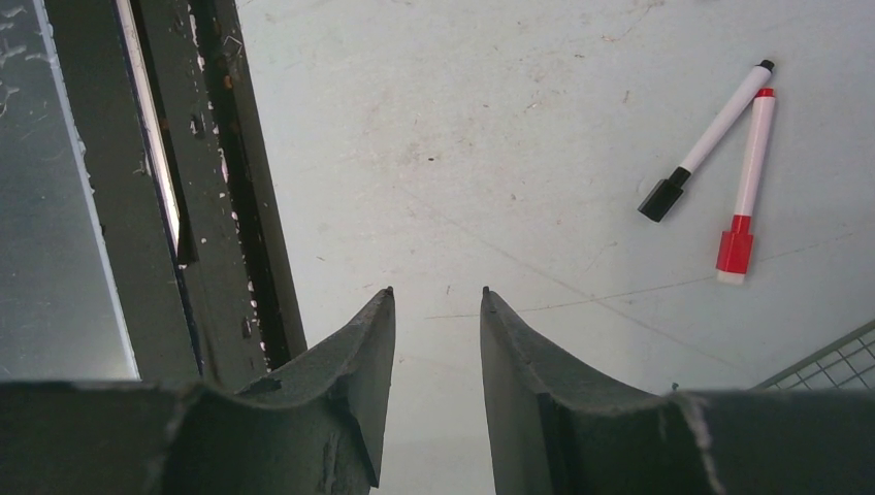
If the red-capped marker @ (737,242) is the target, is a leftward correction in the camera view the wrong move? Yes
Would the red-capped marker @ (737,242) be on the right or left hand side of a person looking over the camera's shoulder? Right
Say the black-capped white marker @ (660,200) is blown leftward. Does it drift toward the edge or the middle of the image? The middle
